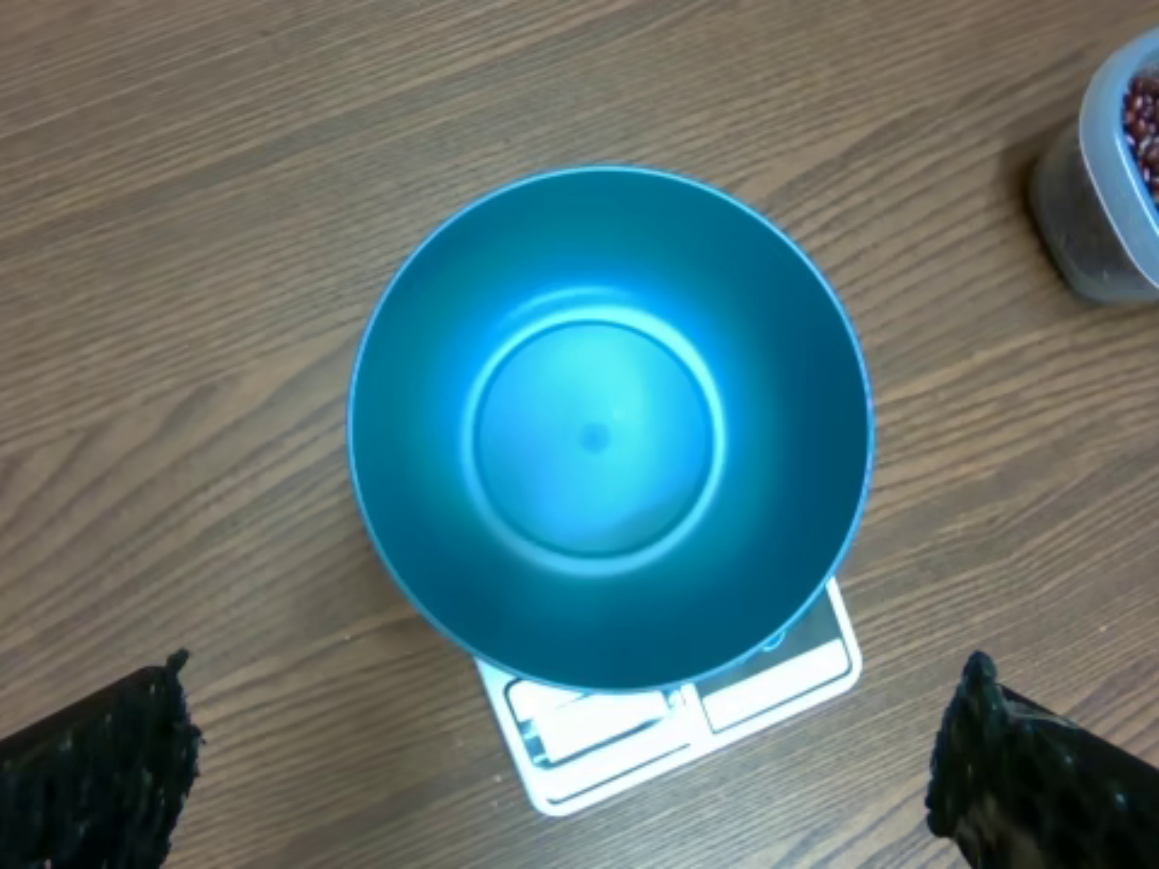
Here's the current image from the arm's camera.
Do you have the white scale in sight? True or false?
True.
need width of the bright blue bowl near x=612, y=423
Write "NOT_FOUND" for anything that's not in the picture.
165 millimeters.
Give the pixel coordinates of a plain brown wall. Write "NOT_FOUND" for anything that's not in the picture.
NOT_FOUND
